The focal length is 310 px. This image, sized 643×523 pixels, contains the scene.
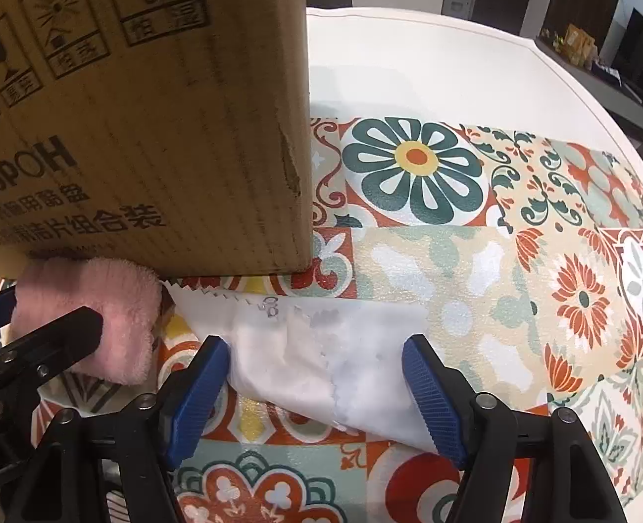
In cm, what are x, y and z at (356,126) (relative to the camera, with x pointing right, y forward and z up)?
(2.4, 18.8, 8.9)

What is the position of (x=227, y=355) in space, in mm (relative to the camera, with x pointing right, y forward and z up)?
(-38, 115, -38)

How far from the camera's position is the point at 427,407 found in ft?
0.287

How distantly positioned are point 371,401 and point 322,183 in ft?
0.371

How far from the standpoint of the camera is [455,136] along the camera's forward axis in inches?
7.29

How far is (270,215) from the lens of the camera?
93 mm

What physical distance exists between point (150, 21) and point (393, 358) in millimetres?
133

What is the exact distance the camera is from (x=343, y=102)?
20.2 centimetres

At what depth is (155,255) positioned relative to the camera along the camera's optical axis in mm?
112

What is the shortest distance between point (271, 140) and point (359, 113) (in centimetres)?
15.5

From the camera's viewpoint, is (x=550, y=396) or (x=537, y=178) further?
(x=537, y=178)

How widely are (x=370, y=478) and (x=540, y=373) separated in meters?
0.093

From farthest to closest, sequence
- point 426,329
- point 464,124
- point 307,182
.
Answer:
point 464,124, point 426,329, point 307,182

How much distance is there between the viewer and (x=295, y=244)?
0.111 metres

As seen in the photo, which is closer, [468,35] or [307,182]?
[307,182]

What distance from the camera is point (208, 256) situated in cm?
11.5

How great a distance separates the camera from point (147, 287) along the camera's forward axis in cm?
11.7

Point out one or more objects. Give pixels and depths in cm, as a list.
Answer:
- thin white cloth (325,363): 11.7 cm
- box (137,115): 5.3 cm
- patterned floral tile cover (508,239): 14.6 cm
- pink cloth (122,313): 10.3 cm
